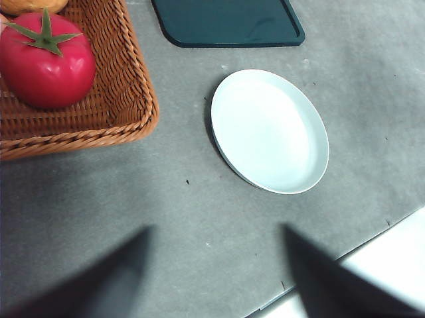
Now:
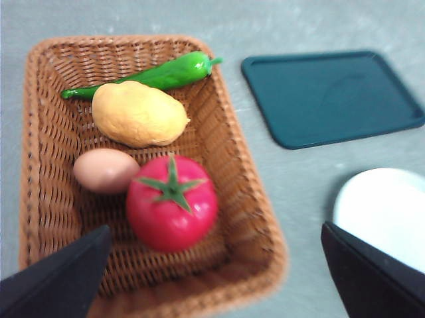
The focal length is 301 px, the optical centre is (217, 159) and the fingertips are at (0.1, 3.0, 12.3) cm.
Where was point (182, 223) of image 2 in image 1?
[55, 69]
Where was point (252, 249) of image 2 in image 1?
[129, 111]
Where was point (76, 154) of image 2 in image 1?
out of view
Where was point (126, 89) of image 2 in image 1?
out of view
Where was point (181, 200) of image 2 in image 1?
[54, 49]
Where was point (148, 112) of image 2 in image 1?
out of view
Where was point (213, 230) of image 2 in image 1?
[96, 102]
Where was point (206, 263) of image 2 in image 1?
[88, 128]
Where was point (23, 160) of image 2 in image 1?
out of view
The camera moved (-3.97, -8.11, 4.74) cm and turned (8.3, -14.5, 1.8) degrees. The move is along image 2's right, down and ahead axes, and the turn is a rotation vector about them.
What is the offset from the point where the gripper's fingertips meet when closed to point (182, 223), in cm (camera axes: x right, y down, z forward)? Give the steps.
Same point in image 1: (55, 69)
Lens distortion: small
Without the rotation = (55, 69) rotated by (-8.3, 14.5, -1.8) degrees = (145, 124)
Parallax in y = 124 − 223 = -99 px
Pixels from centre = 124 − 159 = -35 px
Depth = (focal length × move down − pixels from centre × move ahead) / parallax = (301 × (-8.11) − (-35) × 4.74) / (-99) = (-2441.11 − (-165.9)) / (-99) = -2275.21 / (-99) = 23.0 cm
Right of the camera = (x − centre x) × depth / focal length = (182 − 217) × 23.0 / 301 = -2.7 cm
Down from the camera = (y − centre y) × depth / focal length = (223 − 159) × 23.0 / 301 = 4.9 cm
Offset = (right, down, depth) − fingertips = (-2.7, 4.9, 23.0) − (0.1, 3.0, 12.3) = (-2.8, 1.9, 10.7) cm
Between the fingers? no
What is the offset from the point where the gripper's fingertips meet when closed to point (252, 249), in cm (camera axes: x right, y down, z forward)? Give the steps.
Same point in image 1: (129, 111)
Lens distortion: small
Without the rotation = (129, 111) rotated by (-8.3, 14.5, -1.8) degrees = (208, 158)
Parallax in y = 158 − 249 = -91 px
Pixels from centre = 158 − 159 = -1 px
Depth = (focal length × move down − pixels from centre × move ahead) / parallax = (301 × (-8.11) − (-1) × 4.74) / (-91) = (-2441.11 − (-4.74)) / (-91) = -2436.37 / (-91) = 26.8 cm
Right of the camera = (x − centre x) × depth / focal length = (252 − 217) × 26.8 / 301 = 3.1 cm
Down from the camera = (y − centre y) × depth / focal length = (249 − 159) × 26.8 / 301 = 8.0 cm
Offset = (right, down, depth) − fingertips = (3.1, 8.0, 26.8) − (0.1, 3.0, 12.3) = (3.0, 5.0, 14.5) cm
Between the fingers? no
